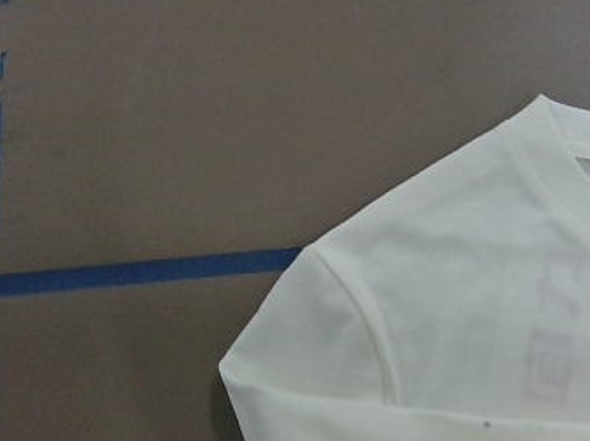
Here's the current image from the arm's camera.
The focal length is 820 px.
- the point at column 272, row 201 observed depth: 38.3 centimetres
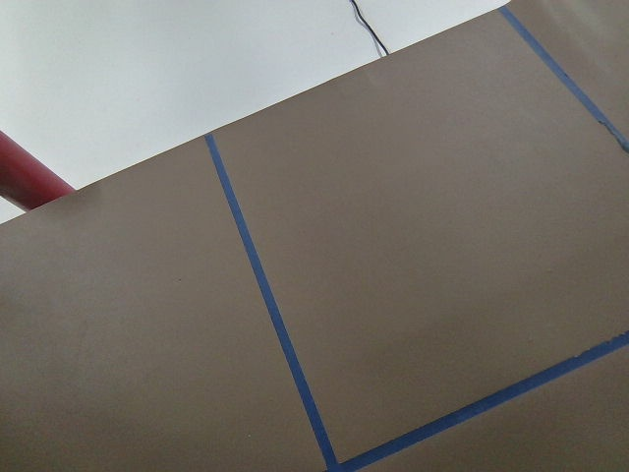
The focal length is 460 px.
- the point at column 179, row 424 observed depth: 42.9 centimetres
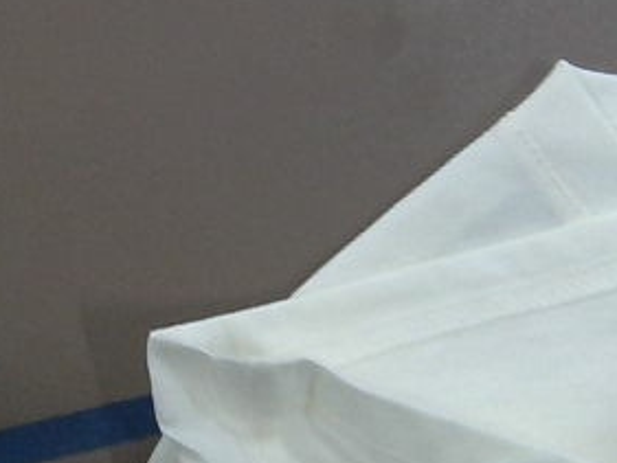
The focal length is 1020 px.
- the point at column 7, row 95 observed depth: 27.2 centimetres
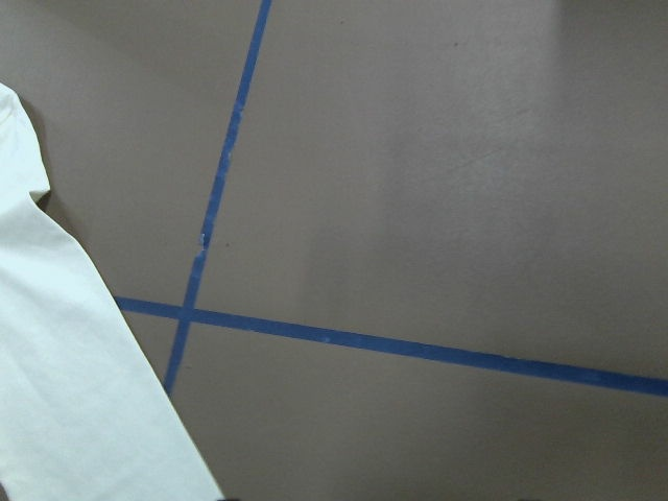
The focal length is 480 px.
- the point at column 207, row 85 observed depth: 42.5 centimetres
